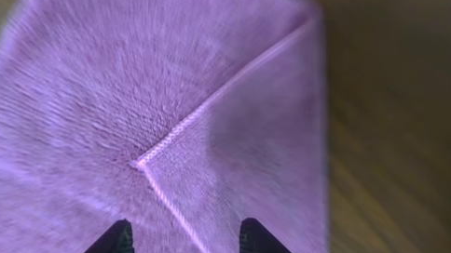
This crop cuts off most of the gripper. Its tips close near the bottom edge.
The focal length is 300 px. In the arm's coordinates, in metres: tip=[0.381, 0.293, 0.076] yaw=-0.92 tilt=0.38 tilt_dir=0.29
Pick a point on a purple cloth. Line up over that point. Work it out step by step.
Purple cloth: pixel (144, 119)
Spot straight below the gripper: (163, 180)
Error right in the picture ≈ -0.011 m
Error up in the picture ≈ 0.036 m
Picture right, in the arm's axes = (cos(yaw), sin(yaw)) = (cos(-0.92), sin(-0.92)) = (0.606, -0.796)
Picture up, in the arm's axes = (-sin(yaw), cos(yaw)) = (0.796, 0.606)
Move = error right · picture right + error up · picture up = -0.011 · (0.606, -0.796) + 0.036 · (0.796, 0.606) = (0.022, 0.031) m
New position = tip + move = (0.381, 0.293) + (0.022, 0.031) = (0.403, 0.324) m
Distance to move = √(0.022² + 0.031²) = 0.038 m
Already lined up (within 0.02 m)? 0.038 ≥ 0.02, so no
